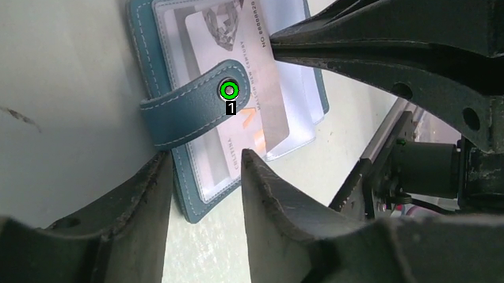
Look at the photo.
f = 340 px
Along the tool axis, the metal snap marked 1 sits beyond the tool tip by 0.5 inches.
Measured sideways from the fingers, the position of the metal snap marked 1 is 0.4 inches to the right.
